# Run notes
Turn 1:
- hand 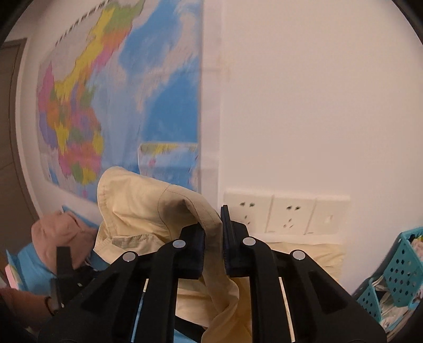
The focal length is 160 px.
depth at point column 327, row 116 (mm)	201
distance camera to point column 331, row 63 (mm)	165
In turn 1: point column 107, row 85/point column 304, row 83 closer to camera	point column 304, row 83
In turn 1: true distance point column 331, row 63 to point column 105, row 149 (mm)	510
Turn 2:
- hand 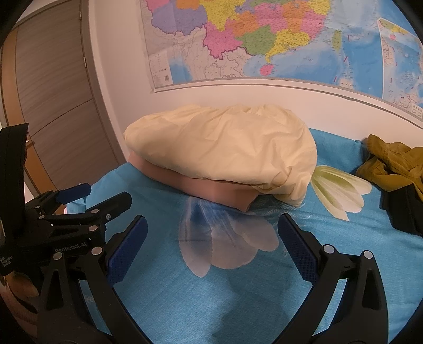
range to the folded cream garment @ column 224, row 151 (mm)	224
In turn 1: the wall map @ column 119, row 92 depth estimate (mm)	283
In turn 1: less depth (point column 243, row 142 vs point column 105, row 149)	point column 243, row 142
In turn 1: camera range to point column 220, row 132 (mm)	260
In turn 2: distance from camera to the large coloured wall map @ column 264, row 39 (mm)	237
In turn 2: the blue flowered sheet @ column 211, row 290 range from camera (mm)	145
